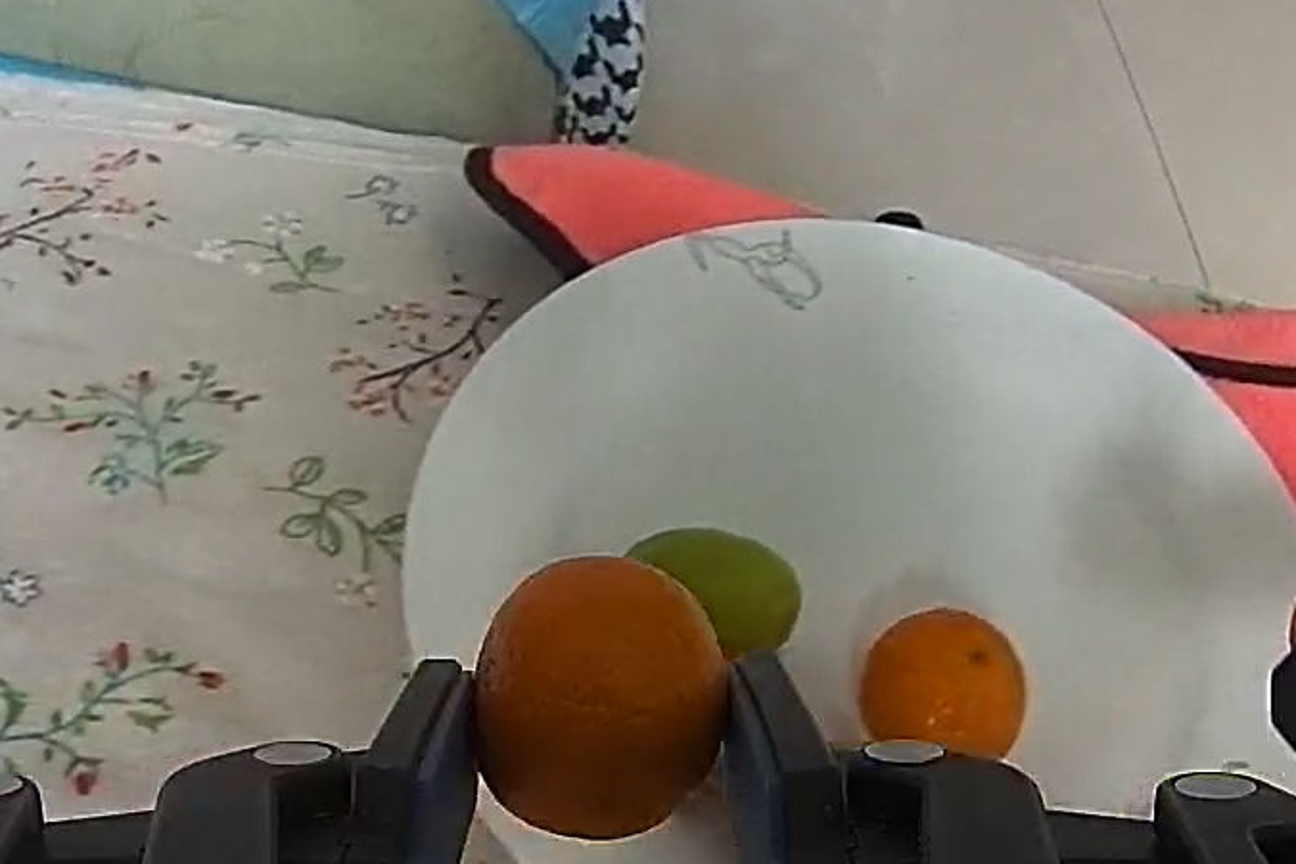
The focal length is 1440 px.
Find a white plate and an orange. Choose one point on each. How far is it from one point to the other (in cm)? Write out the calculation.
White plate: pixel (913, 412), depth ≈ 33.7 cm
Orange: pixel (604, 681), depth ≈ 13.9 cm
Difference across the image ≈ 7.4 cm
Depth difference = 33.7 - 13.9 = 19.8 cm
Straight-line distance = sqrt(difference across the image^2 + depth difference^2) = sqrt(7.4^2 + 19.8^2) = 21.1 cm
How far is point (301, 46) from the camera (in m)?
0.415
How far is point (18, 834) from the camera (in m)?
0.089
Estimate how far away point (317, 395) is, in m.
0.336
